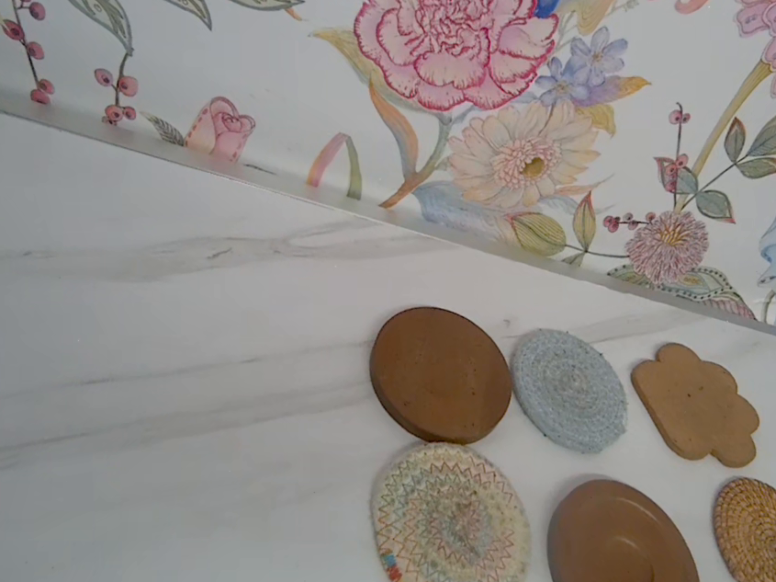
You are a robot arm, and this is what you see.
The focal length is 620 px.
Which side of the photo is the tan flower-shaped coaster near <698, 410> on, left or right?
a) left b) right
b)
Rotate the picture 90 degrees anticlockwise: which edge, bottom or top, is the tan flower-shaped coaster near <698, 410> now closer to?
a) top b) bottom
a)
